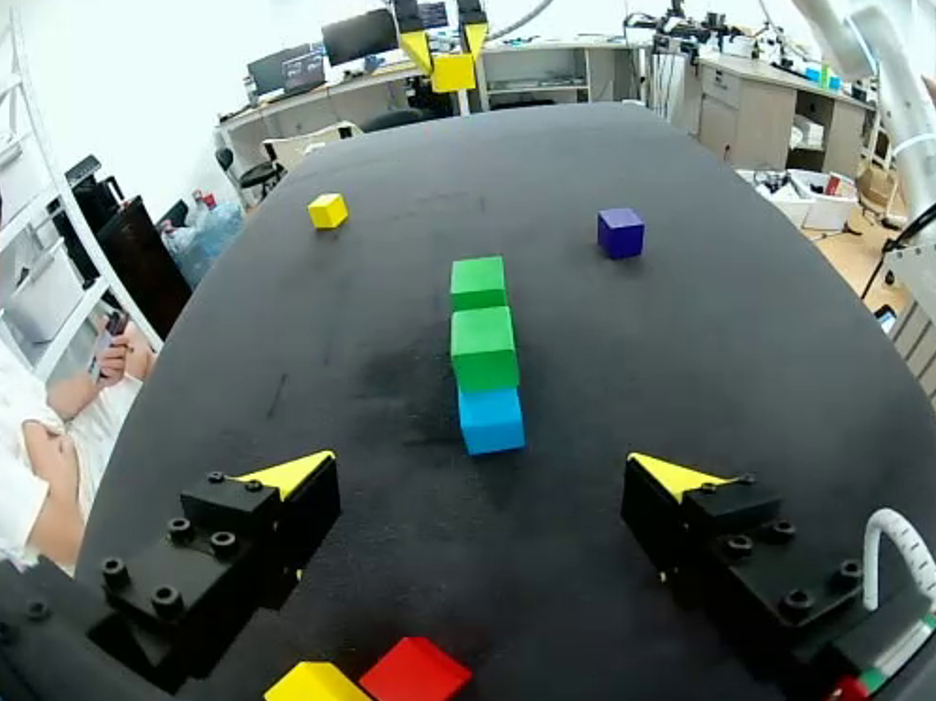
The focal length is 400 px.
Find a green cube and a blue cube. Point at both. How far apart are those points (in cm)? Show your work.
Green cube: at (483, 358), depth: about 18.5 cm
Blue cube: at (491, 418), depth: about 19.0 cm
Gap in the image plane: about 3.1 cm
Depth gap = 19.0 - 18.5 = 0.5 cm
Total distance = sqrt(gap in the image plane^2 + depth gap^2) = sqrt(3.1^2 + 0.5^2) = 3.1 cm
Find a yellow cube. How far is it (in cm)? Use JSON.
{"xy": [329, 211], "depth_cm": 41.5}
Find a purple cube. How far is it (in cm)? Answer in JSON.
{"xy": [621, 230], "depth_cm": 29.7}
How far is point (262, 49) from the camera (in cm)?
235.3
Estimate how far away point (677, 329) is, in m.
0.249
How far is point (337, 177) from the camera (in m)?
0.559
